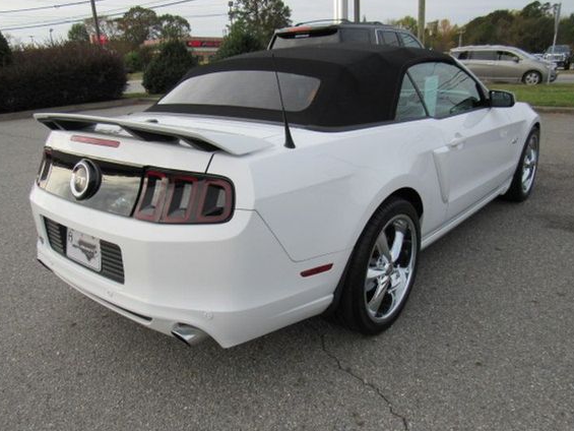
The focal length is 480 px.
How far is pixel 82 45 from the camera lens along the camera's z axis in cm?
1728

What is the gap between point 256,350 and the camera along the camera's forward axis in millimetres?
2574

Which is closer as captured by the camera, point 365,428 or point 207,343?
point 365,428

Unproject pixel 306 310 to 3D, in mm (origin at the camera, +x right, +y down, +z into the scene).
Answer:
(88, 435, 2199)

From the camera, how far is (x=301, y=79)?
277cm

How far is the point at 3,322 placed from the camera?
287 centimetres

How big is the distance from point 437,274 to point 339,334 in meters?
1.04

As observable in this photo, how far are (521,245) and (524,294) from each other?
861 millimetres

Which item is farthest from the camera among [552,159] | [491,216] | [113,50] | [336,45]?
[113,50]

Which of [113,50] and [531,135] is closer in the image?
[531,135]

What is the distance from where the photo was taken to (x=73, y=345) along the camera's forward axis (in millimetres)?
2638

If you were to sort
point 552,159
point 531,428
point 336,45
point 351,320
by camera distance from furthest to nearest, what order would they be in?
point 552,159 > point 336,45 > point 351,320 > point 531,428

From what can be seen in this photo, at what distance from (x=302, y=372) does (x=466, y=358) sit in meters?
0.84

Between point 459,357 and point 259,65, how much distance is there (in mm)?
2088

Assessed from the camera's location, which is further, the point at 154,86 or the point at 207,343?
the point at 154,86

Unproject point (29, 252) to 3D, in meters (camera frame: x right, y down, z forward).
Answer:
(-2.11, 0.30, 3.92)

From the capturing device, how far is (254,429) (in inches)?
80.0

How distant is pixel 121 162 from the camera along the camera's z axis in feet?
6.86

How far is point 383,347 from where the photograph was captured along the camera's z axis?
2.57 meters

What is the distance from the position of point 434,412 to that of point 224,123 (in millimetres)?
1752

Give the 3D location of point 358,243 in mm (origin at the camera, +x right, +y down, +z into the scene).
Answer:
(351, 138, 2382)

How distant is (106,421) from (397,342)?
1501 millimetres

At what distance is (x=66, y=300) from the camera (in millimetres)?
3113
